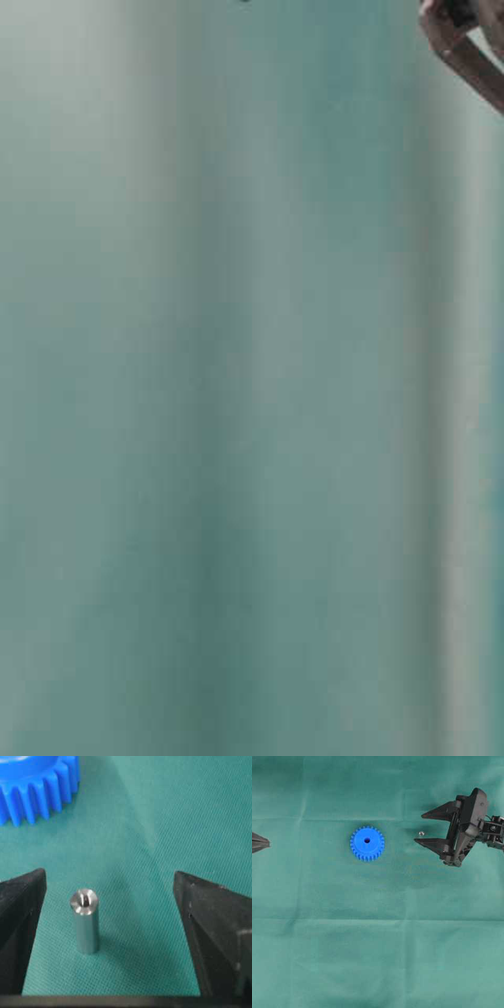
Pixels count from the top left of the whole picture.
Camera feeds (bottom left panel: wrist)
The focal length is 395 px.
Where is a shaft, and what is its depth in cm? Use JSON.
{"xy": [85, 920], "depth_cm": 16.7}
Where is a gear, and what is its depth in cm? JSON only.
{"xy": [12, 768], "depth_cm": 21.7}
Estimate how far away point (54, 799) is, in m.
0.240
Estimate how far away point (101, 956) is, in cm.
20.1
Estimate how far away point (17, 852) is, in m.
0.234
